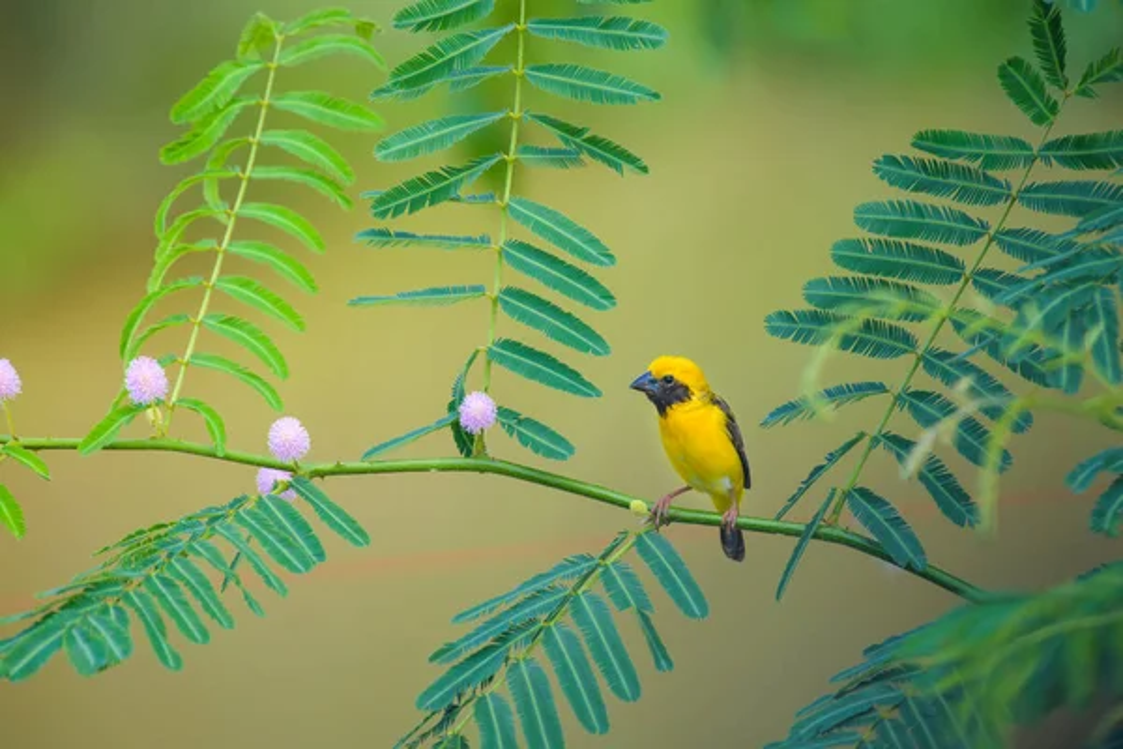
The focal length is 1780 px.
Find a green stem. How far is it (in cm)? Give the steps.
Location: (936, 326)
Opposite edges: (828, 521), (1067, 94)
Apparent size = sqrt((1067 - 828)^2 + (521 - 94)^2) = 489 px
Physical size ≈ 26.2 cm
Distance from the camera = focal length * physical size / apparent size = 1780 * 26.2 / 489 = 95.4 cm
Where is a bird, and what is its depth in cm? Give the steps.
Location: (699, 442)
Opposite edges: (665, 356), (742, 560)
Apparent size = sqrt((742 - 665)^2 + (560 - 356)^2) = 218 px
Physical size ≈ 15.4 cm
Distance from the camera = focal length * physical size / apparent size = 1780 * 15.4 / 218 = 125.7 cm
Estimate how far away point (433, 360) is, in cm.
152.3
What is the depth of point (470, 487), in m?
1.53
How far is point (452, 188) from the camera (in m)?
0.94
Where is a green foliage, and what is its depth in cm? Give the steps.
Location: (234, 208)
Opposite edges: (160, 433), (309, 14)
Apparent size = sqrt((309 - 160)^2 + (433 - 14)^2) = 445 px
Physical size ≈ 24.0 cm
Distance from the camera = focal length * physical size / apparent size = 1780 * 24.0 / 445 = 96.0 cm
